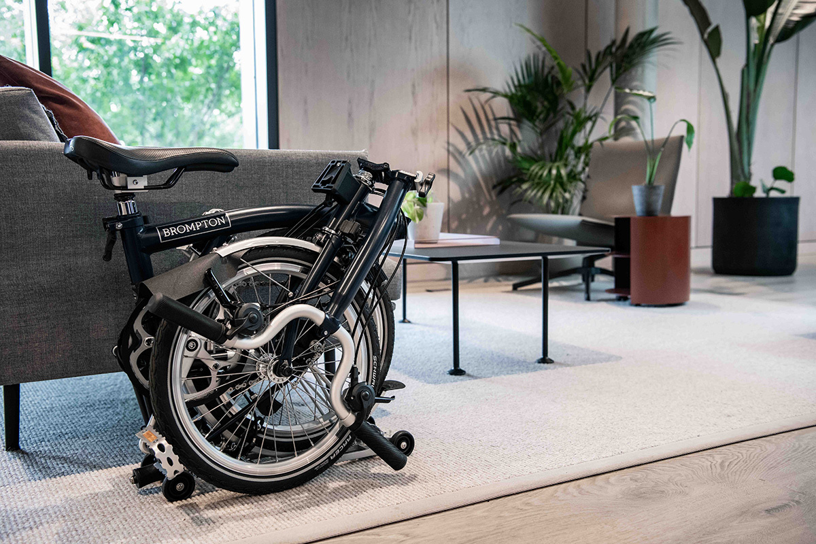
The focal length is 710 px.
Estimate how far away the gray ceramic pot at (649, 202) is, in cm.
365.8
